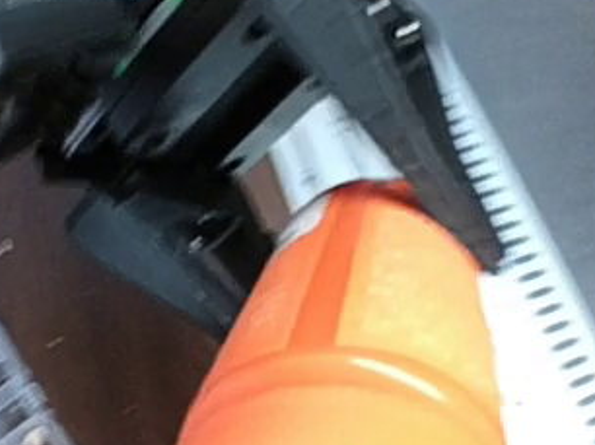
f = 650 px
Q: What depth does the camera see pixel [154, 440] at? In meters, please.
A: 0.327 meters
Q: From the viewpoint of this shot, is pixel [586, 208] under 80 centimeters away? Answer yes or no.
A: yes
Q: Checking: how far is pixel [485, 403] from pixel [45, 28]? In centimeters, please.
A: 8.4 centimeters
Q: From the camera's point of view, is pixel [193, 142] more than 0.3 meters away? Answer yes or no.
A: no
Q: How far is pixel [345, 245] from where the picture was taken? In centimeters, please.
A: 11.9 centimeters
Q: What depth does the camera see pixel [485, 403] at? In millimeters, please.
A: 89 millimeters
